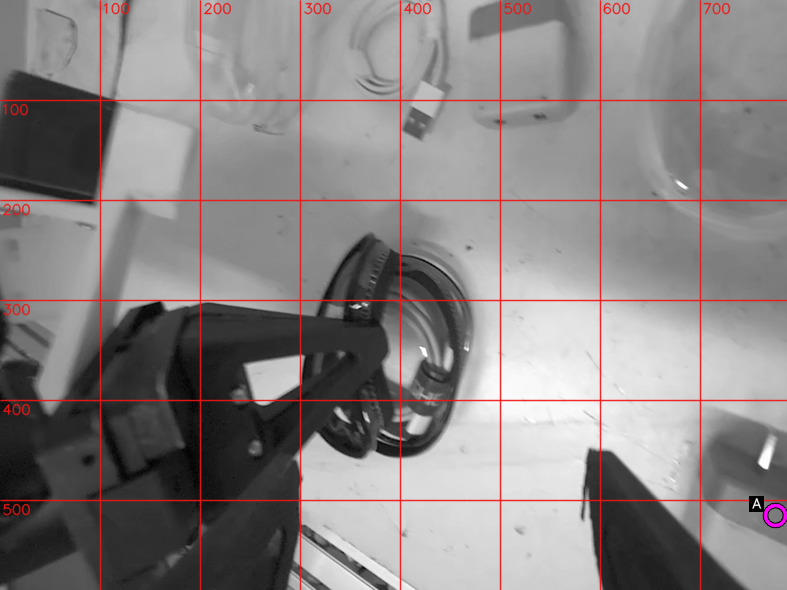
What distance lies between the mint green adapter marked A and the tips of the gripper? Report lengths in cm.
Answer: roughly 13 centimetres
